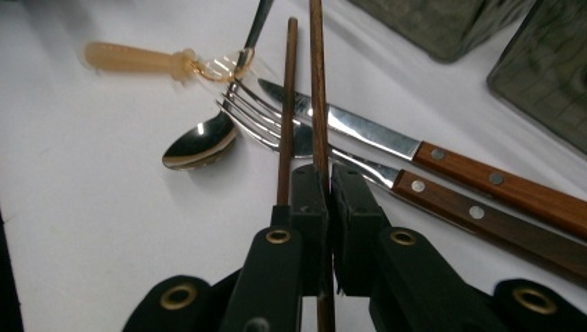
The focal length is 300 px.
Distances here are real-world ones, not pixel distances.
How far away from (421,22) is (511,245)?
13.2 cm

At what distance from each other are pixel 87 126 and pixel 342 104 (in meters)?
0.16

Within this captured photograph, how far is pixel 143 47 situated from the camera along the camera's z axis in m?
0.23

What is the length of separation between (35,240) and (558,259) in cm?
24.7

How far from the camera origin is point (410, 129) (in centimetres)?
16.5

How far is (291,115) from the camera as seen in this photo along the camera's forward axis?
0.562 ft

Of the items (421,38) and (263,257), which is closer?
(263,257)

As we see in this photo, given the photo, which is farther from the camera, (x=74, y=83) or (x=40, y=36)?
(x=40, y=36)

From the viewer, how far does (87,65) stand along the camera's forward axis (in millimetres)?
224

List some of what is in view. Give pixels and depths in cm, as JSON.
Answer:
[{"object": "spoon", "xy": [197, 145], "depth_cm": 16.0}, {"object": "brown chopstick", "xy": [319, 83], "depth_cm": 12.3}, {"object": "fork", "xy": [267, 121], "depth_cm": 17.7}, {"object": "wooden-handled knife", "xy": [367, 134], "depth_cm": 16.2}]

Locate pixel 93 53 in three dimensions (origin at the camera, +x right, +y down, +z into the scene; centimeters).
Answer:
(-13.7, -7.9, 20.5)

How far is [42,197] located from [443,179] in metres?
0.22

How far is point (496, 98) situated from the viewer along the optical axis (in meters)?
0.17

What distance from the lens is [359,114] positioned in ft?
0.57

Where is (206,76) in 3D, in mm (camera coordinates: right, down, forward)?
(-57, -60, 199)

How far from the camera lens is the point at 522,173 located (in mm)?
146

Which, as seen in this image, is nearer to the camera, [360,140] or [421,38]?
[360,140]

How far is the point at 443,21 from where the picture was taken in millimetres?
166
